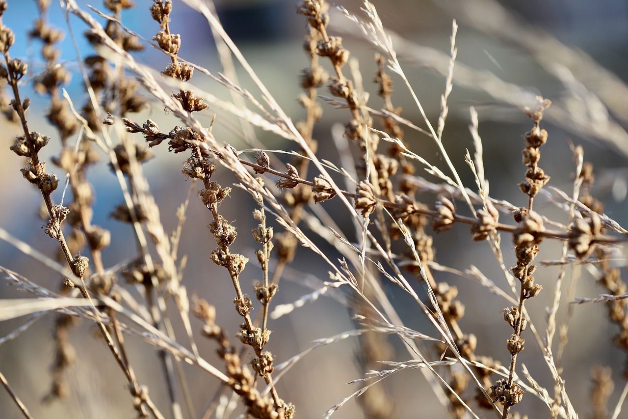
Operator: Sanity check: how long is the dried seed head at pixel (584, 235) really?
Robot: 2.2 centimeters
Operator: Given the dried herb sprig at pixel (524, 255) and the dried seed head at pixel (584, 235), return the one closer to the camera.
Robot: the dried seed head
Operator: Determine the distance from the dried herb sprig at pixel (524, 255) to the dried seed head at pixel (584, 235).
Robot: 6.8 centimeters
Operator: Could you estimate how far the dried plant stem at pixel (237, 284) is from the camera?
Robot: 43.8 centimeters
